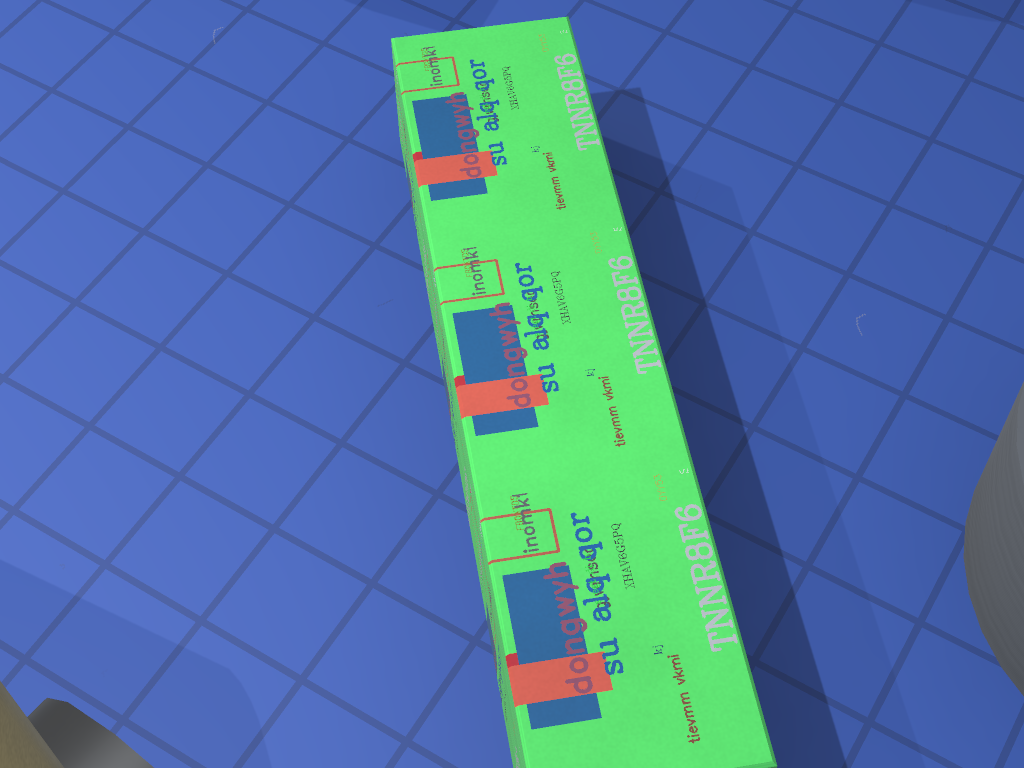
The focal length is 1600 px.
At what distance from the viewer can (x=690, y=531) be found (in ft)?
1.075

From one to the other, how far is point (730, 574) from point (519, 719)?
0.081 m

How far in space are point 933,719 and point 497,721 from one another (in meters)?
0.094

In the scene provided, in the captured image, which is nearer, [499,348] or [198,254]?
[499,348]

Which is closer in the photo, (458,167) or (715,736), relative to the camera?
(715,736)

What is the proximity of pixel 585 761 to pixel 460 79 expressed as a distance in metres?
0.181

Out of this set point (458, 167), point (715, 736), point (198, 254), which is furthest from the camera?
point (198, 254)

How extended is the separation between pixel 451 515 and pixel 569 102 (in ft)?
0.351

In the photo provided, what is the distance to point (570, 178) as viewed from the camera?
0.383 m

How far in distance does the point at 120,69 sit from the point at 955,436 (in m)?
0.253

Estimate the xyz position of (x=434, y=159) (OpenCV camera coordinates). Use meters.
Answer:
(-0.019, -0.054, 0.386)

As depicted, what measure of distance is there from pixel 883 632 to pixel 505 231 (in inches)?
4.93

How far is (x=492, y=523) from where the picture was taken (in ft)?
1.079

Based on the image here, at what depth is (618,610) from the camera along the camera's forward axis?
0.317 m

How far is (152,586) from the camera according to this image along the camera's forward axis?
0.365m

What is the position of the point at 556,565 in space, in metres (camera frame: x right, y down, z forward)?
(0.009, 0.037, 0.323)

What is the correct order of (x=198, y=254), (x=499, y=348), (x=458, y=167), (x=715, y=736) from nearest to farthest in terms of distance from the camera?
1. (x=715, y=736)
2. (x=499, y=348)
3. (x=458, y=167)
4. (x=198, y=254)

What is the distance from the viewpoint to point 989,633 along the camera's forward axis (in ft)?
1.161

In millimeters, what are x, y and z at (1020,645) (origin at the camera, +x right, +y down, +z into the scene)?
(108, 56, 341)

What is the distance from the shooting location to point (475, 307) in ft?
1.183

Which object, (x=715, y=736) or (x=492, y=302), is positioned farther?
(x=492, y=302)

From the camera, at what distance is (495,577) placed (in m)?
0.322

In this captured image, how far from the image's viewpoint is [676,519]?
1.080 feet
